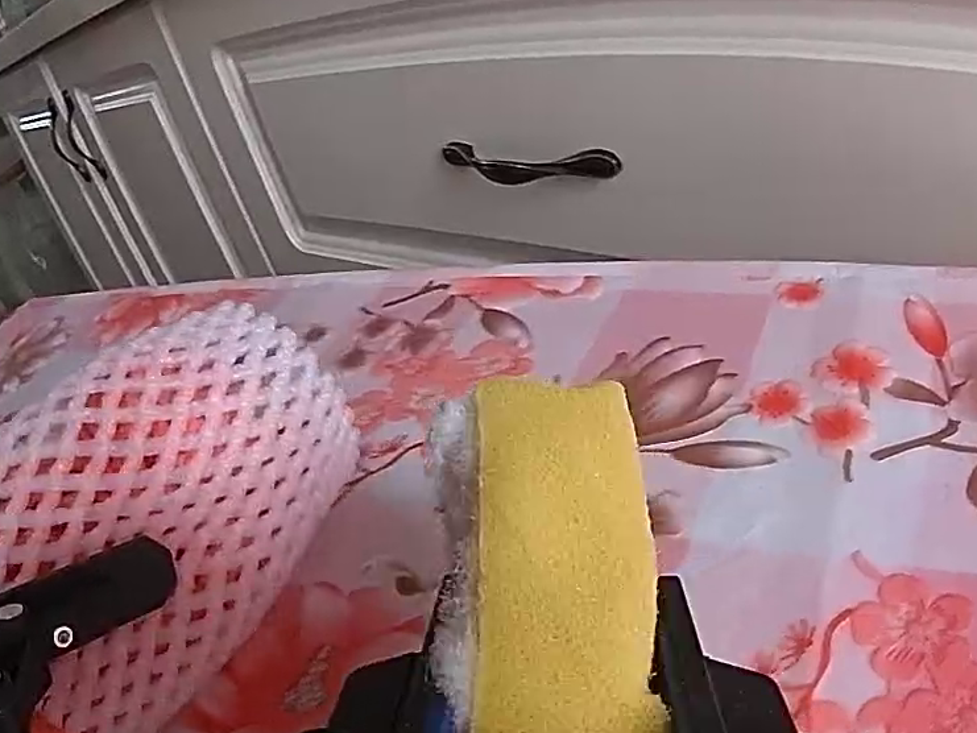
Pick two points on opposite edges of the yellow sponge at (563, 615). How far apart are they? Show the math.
Physical size ≈ 2.3 cm
Endpoints: (468, 615), (655, 615)
Apparent size = 655 - 468 = 187 px
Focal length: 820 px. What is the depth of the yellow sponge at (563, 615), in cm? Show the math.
Distance = focal length × physical size / apparent size = 820 × 2.3 / 187 = 10.1 cm
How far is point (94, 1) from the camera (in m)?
0.586
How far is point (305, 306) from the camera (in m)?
0.356
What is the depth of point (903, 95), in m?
0.291
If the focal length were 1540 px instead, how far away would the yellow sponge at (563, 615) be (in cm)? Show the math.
Distance = focal length × physical size / apparent size = 1540 × 2.3 / 187 = 18.9 cm
